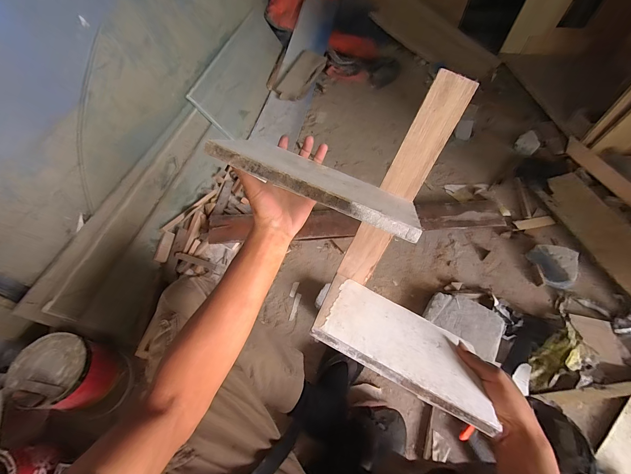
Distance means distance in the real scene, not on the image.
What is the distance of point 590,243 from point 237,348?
4.209 ft

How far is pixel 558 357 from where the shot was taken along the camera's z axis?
2.488 ft

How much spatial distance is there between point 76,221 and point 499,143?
5.486 feet

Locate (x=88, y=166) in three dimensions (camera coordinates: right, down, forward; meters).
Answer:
(-0.632, -0.197, 0.793)

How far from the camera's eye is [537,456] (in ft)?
1.042

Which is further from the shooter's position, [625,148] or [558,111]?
[558,111]

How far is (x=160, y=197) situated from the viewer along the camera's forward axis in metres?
0.954

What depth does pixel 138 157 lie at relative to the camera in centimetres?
92.2

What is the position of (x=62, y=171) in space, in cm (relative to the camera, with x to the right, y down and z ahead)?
(-64.9, -16.8, 73.2)

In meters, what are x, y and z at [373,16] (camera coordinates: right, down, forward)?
(0.386, -1.469, 1.853)

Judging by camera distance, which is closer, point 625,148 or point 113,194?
point 113,194

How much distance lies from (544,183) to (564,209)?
13.5cm

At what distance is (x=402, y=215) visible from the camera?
1.005 feet

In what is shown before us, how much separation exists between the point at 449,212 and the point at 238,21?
4.467 feet

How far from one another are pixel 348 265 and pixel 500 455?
30.3cm

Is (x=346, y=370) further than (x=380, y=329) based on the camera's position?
Yes

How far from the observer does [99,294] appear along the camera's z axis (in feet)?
2.564

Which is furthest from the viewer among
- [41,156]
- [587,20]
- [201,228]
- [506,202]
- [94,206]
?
[587,20]

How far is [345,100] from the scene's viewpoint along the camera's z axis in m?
1.517

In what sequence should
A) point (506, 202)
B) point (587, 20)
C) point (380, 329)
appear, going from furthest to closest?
point (587, 20) → point (506, 202) → point (380, 329)

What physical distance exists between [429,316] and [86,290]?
0.946 m

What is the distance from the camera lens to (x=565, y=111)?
1.328 m

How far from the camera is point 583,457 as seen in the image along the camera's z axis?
55.7cm
